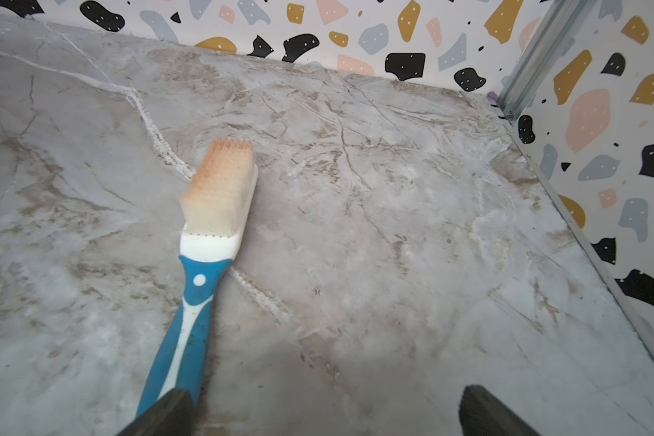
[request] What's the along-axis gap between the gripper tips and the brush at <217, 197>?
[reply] 9cm.
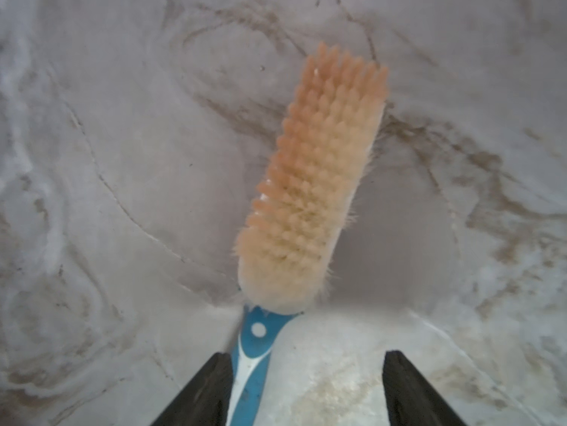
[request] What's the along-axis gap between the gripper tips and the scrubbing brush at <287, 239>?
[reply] 1cm.
